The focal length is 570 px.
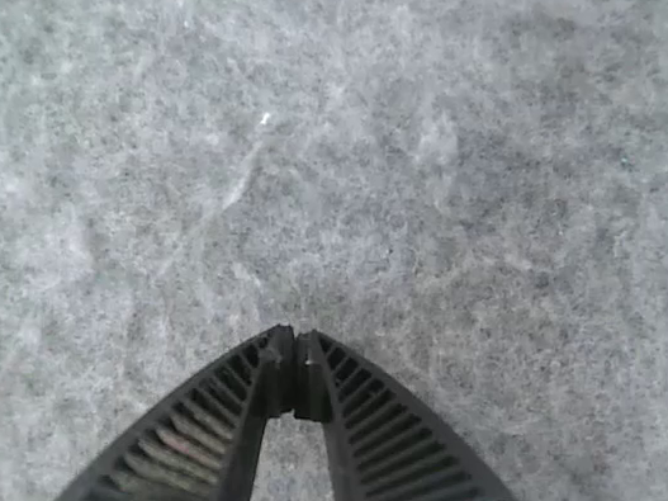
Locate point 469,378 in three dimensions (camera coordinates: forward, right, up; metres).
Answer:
(0.135, 0.032, -0.030)

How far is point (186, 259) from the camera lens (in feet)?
0.454

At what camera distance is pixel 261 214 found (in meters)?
0.139

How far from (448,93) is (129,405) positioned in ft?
0.353

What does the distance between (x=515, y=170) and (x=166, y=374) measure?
0.097 meters

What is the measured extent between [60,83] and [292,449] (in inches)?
4.16

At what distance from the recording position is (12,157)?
141 millimetres

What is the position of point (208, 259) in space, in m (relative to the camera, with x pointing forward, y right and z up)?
(0.138, -0.030, -0.002)

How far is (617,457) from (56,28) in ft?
0.562

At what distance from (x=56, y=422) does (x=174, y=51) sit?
9.4cm

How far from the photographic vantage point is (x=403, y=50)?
0.144 m

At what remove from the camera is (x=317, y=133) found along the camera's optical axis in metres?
0.142

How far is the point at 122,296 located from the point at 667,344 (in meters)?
0.130

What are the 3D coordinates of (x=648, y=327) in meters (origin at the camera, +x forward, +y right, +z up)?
(0.136, 0.075, -0.018)

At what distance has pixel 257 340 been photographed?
0.121m

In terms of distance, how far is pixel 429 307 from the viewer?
13.7 cm

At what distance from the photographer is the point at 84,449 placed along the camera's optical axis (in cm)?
13.4

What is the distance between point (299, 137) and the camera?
0.142 m
